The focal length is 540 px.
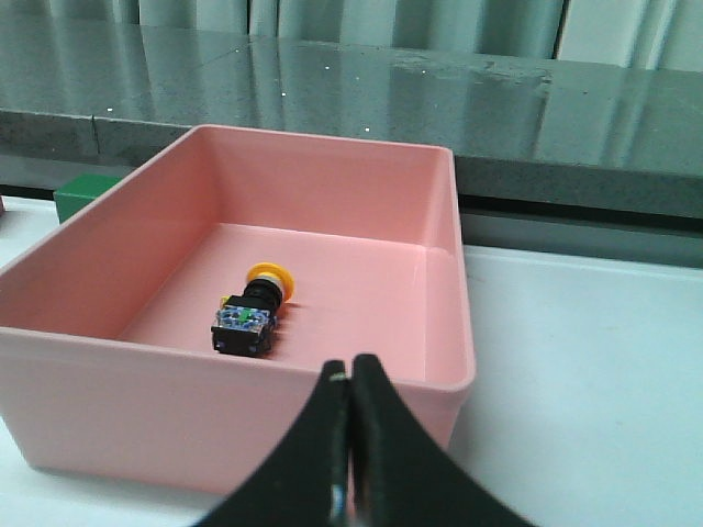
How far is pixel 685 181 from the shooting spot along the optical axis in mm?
489

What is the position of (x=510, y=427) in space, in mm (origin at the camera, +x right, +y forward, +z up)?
(101, 337, -110)

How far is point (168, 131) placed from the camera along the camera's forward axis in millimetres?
527

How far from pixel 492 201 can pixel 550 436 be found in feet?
0.863

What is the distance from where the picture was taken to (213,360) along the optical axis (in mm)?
230

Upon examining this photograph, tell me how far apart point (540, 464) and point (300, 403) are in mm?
162

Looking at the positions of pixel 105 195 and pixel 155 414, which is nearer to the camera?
pixel 155 414

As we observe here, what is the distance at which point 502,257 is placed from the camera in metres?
0.530

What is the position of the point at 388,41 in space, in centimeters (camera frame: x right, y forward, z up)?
(8.0, 107.2, 41.4)

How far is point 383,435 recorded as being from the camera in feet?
0.267

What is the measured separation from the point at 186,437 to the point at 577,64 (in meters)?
0.991

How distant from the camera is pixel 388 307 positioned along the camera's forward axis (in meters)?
0.432

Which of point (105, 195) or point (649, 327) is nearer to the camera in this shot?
point (105, 195)

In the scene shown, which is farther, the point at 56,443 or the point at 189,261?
the point at 189,261

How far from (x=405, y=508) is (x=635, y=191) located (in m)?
0.513

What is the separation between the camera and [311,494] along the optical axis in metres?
0.067

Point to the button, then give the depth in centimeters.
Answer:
(255,309), 37.4 centimeters

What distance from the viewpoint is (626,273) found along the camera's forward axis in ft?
1.694
